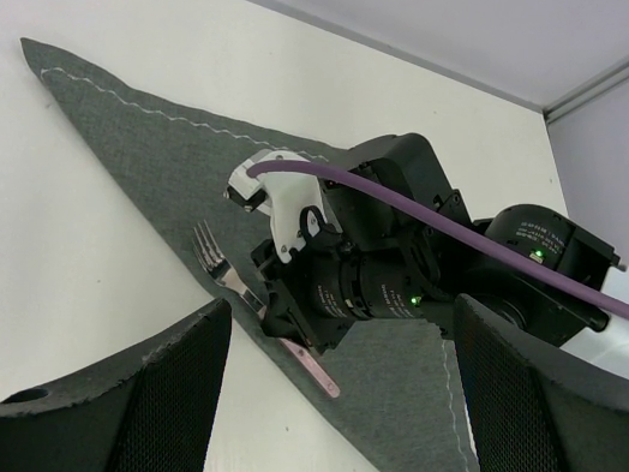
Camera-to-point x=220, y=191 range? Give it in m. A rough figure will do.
Approximately 0.48 m.

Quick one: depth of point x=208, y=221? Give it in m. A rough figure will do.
Approximately 0.46 m.

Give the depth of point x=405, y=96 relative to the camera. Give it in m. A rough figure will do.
Approximately 0.67 m.

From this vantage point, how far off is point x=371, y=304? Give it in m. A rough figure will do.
Approximately 0.31 m.

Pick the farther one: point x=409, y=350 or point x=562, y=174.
Point x=562, y=174.

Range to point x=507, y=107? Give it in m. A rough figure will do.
Approximately 0.80 m.

